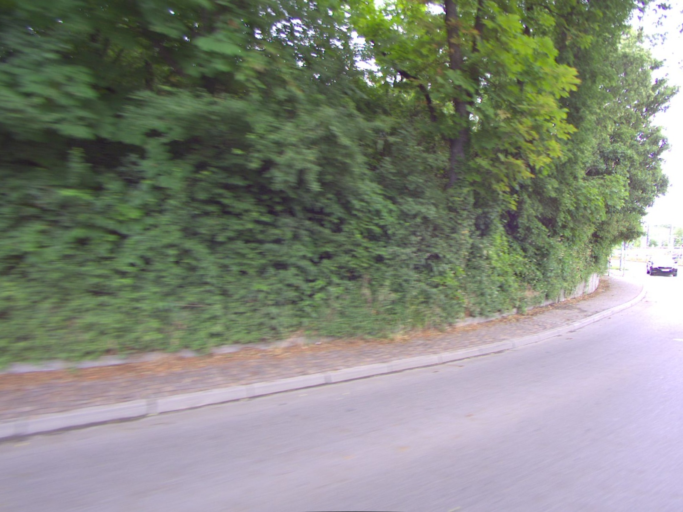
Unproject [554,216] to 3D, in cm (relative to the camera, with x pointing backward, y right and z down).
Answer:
(-1245, 641, -115)

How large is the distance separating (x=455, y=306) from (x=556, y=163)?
19.2 feet

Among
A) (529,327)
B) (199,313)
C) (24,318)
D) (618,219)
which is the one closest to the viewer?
(24,318)

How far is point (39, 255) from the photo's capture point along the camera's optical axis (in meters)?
4.85

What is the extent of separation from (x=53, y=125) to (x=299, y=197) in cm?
297

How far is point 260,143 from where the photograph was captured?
4.92m

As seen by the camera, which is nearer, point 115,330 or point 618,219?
point 115,330

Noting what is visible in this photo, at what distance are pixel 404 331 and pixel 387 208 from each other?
2.58 metres

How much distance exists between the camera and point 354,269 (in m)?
7.30

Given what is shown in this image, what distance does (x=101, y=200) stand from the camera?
5297mm

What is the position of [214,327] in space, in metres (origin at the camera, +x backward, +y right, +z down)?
(-5.64, -1.68, 0.92)

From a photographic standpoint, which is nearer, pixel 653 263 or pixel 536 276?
pixel 536 276

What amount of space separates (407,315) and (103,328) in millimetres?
4680

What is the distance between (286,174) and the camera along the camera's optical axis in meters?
5.09

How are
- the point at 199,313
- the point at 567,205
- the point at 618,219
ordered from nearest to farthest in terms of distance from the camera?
the point at 199,313 → the point at 567,205 → the point at 618,219

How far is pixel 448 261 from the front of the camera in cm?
846

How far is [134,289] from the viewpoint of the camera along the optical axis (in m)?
5.41

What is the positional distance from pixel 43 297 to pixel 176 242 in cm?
157

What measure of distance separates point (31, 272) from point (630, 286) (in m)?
22.0

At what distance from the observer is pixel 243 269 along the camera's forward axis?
245 inches

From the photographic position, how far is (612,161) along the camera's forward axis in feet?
53.7

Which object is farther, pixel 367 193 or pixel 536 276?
pixel 536 276

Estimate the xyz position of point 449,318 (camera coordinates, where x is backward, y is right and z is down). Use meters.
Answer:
(-8.03, 2.08, 1.17)
